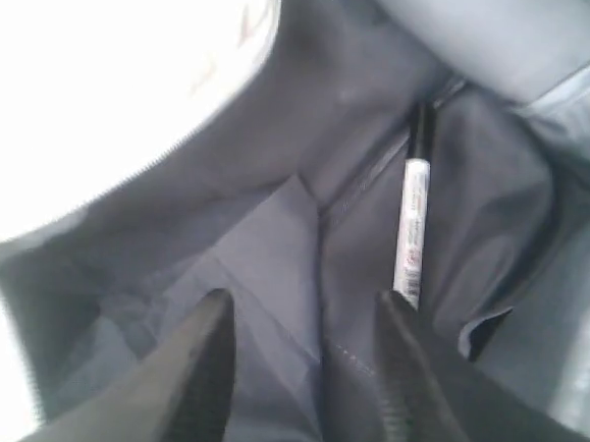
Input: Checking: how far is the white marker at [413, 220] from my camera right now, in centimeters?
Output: 25.4 centimeters.
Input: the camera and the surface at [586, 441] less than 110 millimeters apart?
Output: Yep.
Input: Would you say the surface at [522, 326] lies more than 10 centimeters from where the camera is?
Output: Yep.
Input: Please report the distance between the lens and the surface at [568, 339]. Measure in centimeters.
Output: Somewhere near 15.3 centimeters.
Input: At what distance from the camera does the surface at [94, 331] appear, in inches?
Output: I'd say 8.6 inches.
